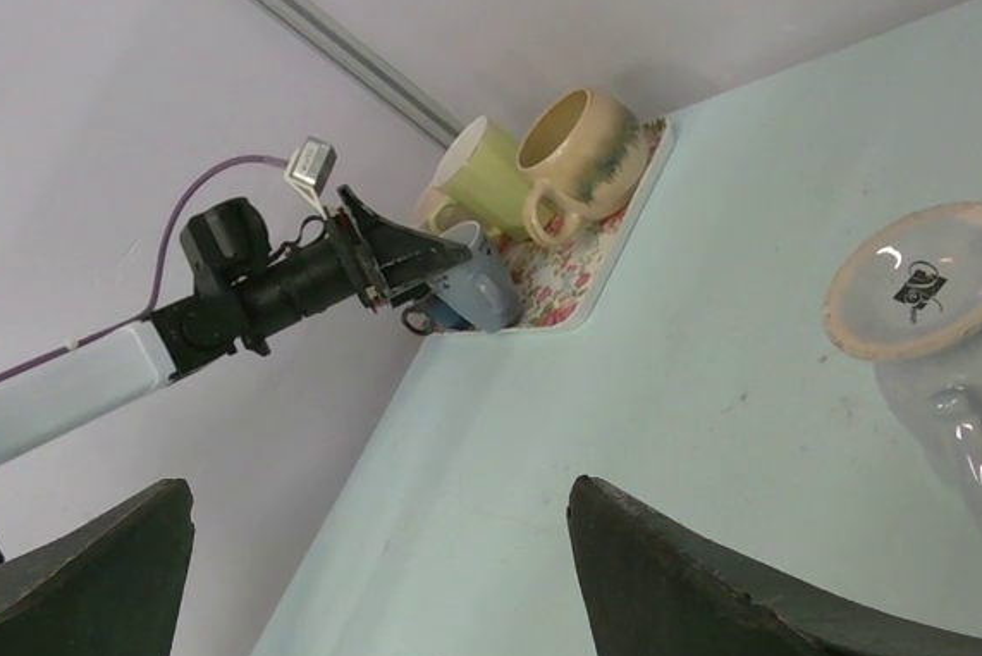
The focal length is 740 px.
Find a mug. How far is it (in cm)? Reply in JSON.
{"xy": [582, 150], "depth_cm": 58.9}
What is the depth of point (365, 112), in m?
0.892
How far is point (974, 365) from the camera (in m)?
0.248
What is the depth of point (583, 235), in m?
0.673
